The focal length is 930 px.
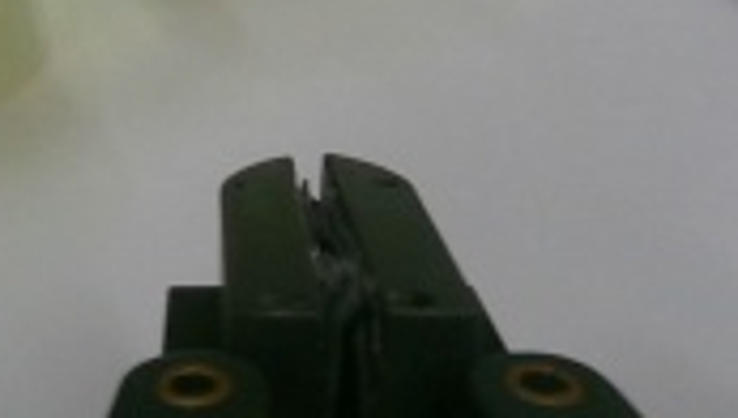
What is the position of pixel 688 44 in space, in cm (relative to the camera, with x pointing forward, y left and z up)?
(21.9, -7.0, 3.7)

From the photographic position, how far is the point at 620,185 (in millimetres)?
201

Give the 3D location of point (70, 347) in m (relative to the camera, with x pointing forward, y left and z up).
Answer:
(0.186, 0.062, -0.029)

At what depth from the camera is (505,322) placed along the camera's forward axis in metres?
0.19

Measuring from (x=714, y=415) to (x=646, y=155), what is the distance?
0.06 meters

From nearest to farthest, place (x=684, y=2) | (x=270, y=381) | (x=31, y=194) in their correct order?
(x=270, y=381)
(x=31, y=194)
(x=684, y=2)

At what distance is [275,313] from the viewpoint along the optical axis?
0.08m

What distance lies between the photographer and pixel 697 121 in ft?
0.69

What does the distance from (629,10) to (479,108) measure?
0.147 ft

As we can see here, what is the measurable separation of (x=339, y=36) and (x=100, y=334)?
0.09 meters

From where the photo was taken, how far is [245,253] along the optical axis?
0.09m

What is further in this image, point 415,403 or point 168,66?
point 168,66

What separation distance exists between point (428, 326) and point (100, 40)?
170 mm

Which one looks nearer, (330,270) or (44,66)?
(330,270)

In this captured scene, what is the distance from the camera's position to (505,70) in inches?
8.54

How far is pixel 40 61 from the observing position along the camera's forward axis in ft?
0.73

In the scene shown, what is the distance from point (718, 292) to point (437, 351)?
126 mm

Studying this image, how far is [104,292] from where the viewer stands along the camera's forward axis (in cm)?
19.2

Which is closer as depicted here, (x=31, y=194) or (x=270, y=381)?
(x=270, y=381)

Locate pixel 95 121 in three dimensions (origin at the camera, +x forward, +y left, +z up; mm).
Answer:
(212, 65, 21)

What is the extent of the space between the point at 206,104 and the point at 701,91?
109 mm

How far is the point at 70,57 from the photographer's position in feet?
0.73

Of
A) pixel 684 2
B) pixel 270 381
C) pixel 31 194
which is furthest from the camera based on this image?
pixel 684 2
